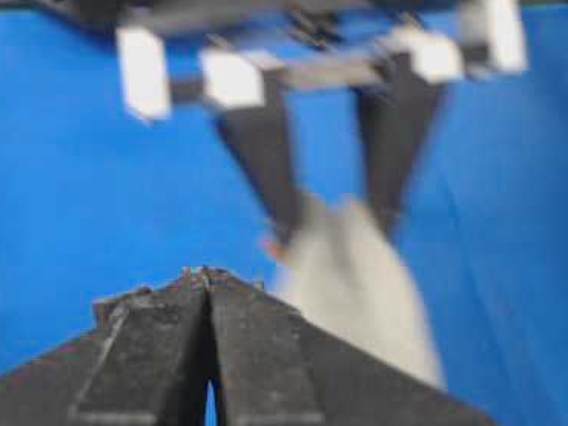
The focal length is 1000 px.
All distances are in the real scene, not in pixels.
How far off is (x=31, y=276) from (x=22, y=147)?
125 millimetres

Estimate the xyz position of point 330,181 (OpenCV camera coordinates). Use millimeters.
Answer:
(29, -19, 620)

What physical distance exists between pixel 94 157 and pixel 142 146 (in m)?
0.032

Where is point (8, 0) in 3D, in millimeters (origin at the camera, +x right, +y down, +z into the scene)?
(-215, -166, 774)

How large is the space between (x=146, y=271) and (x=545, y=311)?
215mm

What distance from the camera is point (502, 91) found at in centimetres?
71.7

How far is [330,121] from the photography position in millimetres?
672

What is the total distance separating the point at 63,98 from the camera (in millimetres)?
674

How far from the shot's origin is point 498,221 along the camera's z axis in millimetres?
599

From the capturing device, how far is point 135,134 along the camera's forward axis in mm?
647

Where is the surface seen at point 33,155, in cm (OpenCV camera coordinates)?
(-15.7, -3.6, 62.0)

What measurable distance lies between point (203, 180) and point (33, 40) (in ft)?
0.690

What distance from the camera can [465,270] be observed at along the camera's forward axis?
56.2 centimetres

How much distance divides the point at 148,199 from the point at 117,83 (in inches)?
5.31

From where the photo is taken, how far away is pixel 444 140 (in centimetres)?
66.3

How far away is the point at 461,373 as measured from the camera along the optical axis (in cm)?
50.0

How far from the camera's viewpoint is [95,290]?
0.528 meters

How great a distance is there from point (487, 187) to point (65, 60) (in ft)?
1.018
